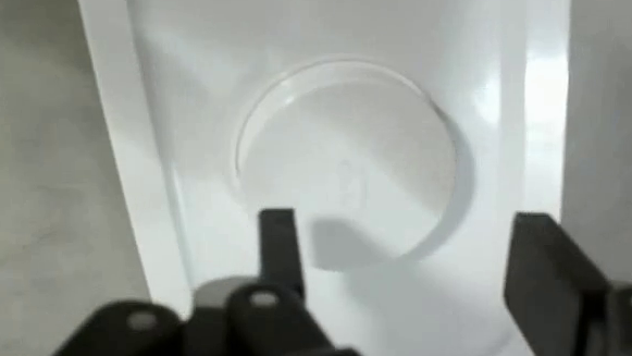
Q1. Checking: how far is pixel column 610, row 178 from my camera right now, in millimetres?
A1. 391 millimetres

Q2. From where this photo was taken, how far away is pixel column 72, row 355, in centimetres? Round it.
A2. 11 centimetres

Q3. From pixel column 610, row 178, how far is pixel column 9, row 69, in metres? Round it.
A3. 0.28 metres

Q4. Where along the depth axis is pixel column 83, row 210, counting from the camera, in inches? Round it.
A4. 15 inches

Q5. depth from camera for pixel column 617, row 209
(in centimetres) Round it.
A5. 40 centimetres

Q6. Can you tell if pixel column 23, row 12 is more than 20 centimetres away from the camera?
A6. yes

